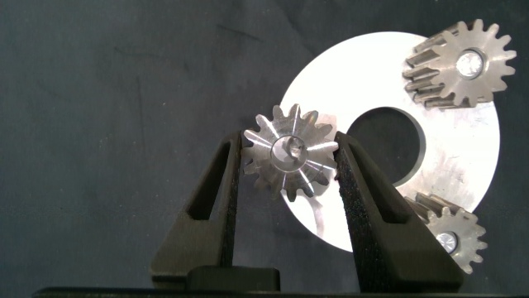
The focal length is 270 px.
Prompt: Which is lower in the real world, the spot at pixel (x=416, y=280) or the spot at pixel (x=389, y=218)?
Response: The spot at pixel (x=389, y=218)

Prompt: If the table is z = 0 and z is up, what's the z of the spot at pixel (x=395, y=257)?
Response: 4.2 in

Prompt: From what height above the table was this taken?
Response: 6.8 in

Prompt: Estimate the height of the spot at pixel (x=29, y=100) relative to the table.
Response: 0.0 in

